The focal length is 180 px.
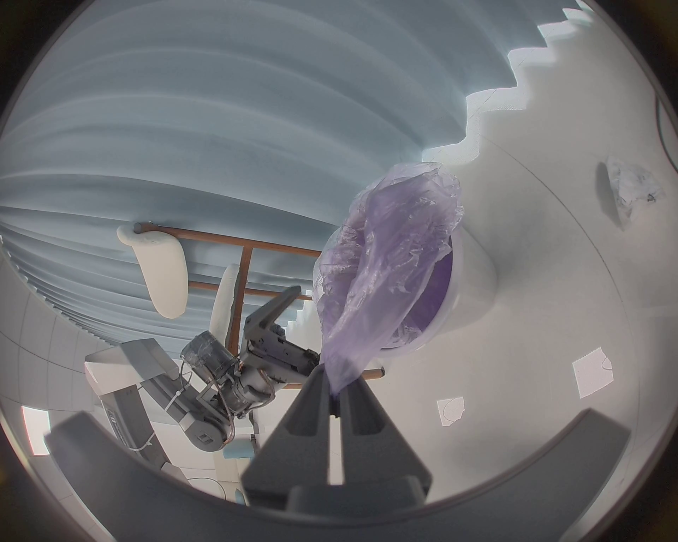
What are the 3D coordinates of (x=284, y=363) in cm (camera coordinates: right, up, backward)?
(-5.7, -9.8, -17.9)

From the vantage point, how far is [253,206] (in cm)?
51.2

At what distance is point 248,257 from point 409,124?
565 mm

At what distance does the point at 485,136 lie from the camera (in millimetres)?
292

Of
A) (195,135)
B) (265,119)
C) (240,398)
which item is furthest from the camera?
(195,135)

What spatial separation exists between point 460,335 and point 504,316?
0.096 meters

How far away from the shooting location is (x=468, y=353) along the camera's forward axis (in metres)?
0.298

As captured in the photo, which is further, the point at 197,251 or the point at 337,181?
the point at 197,251

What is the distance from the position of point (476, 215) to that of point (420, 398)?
431mm

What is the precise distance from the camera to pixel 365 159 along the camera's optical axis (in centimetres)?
34.2

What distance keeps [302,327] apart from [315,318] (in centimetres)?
14.9

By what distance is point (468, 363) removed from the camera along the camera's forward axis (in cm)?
29.1

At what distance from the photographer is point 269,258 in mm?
678

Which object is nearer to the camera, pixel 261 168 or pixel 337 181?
pixel 261 168

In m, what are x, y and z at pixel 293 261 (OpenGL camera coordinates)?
(-0.181, 0.043, -0.727)

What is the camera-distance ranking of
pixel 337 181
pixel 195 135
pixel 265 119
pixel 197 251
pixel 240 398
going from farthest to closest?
pixel 197 251 > pixel 337 181 > pixel 195 135 > pixel 265 119 > pixel 240 398

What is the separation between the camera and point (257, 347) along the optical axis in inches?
6.44

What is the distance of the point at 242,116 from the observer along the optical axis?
0.233 m

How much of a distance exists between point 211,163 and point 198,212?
0.166 metres

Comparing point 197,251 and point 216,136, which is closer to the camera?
point 216,136

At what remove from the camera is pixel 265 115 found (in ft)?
0.766

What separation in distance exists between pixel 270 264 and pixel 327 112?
22.09 inches

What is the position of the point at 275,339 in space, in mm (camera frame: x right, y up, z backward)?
(-70, -75, -192)
